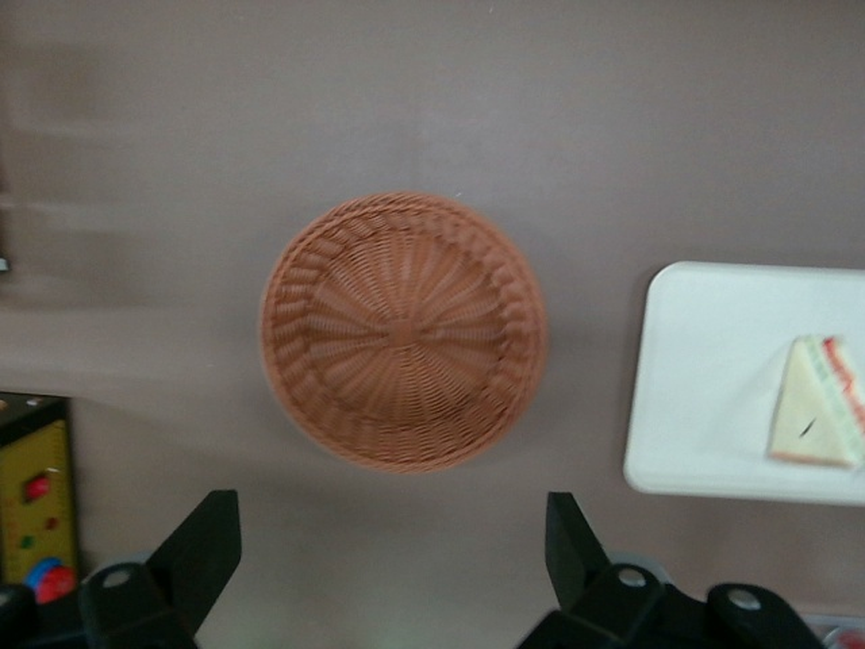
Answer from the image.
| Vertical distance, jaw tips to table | 42.5 cm |
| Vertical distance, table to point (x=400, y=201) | 6.2 cm |
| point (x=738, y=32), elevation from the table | 0.0 cm |
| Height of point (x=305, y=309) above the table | 1.8 cm |
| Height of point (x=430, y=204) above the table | 6.0 cm |
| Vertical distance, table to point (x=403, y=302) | 1.7 cm |
